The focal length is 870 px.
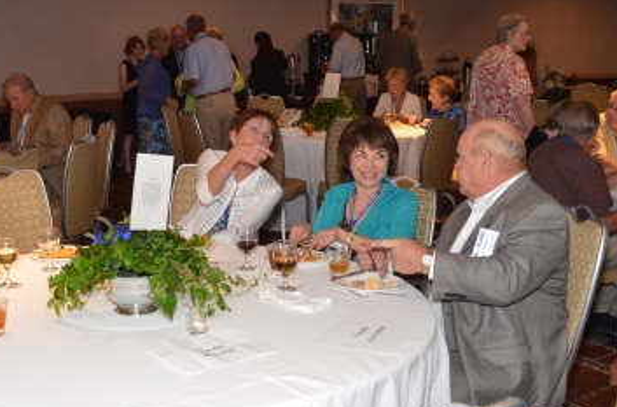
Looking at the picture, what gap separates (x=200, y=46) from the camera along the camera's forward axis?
8715mm

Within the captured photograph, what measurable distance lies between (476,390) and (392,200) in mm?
989

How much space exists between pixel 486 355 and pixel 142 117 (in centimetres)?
648

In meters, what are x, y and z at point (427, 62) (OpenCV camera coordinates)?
(2.14, -2.57, 16.07)

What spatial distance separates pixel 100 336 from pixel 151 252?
0.27 metres

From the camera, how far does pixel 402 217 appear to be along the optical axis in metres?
3.46

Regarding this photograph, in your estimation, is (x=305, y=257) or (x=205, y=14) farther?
(x=205, y=14)

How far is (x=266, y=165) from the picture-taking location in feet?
20.7

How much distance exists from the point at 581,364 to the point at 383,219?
1611 mm

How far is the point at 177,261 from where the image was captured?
2368 mm

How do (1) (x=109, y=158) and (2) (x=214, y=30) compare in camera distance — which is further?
(2) (x=214, y=30)

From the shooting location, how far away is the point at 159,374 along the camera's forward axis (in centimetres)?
207

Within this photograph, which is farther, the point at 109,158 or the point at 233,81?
the point at 233,81

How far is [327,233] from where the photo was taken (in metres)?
3.16

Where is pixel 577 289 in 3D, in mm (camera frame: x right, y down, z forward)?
(871, 280, 2905)

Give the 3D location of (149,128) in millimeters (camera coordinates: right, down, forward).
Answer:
(-1603, -758, 8638)

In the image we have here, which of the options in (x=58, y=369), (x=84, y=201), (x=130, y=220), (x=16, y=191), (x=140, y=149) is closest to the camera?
(x=58, y=369)

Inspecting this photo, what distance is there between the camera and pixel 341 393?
203 cm

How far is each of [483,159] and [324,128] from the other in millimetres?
4659

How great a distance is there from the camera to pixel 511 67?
21.2ft

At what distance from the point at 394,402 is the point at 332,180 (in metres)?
4.45

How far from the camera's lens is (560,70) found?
1933 cm

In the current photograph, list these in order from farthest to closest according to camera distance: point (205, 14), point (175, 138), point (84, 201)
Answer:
point (205, 14) → point (175, 138) → point (84, 201)
